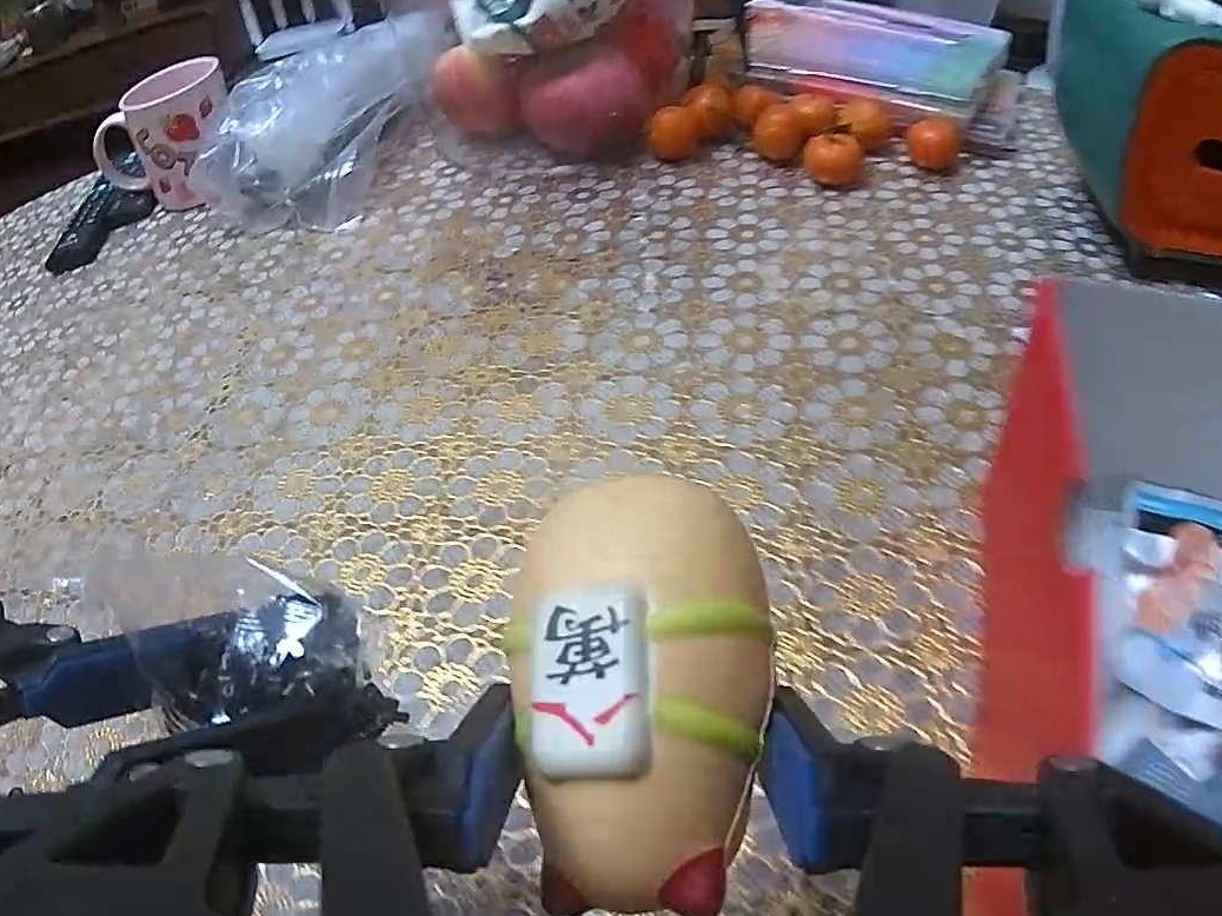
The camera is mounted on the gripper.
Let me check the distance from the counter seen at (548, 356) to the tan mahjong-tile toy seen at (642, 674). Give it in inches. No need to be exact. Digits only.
12
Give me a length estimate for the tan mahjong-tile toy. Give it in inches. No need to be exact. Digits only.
3
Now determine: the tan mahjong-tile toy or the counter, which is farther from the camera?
counter
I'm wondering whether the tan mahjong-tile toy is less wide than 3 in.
Yes
